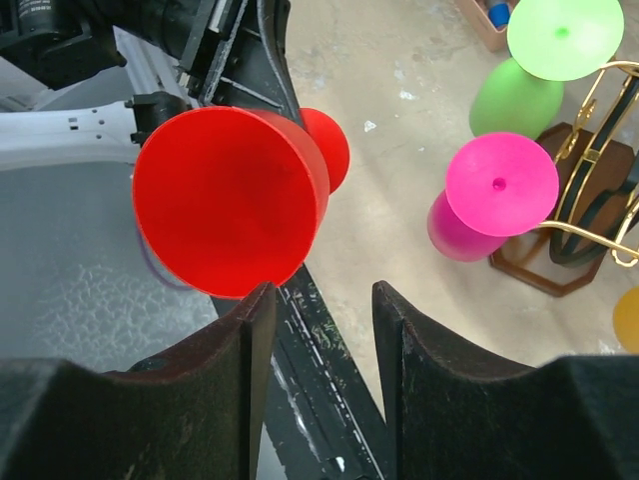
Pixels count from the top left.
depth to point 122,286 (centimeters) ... 61.1
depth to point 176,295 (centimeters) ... 59.1
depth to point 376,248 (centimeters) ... 55.1
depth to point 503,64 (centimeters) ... 36.3
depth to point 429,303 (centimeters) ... 52.6
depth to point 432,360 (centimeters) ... 7.5
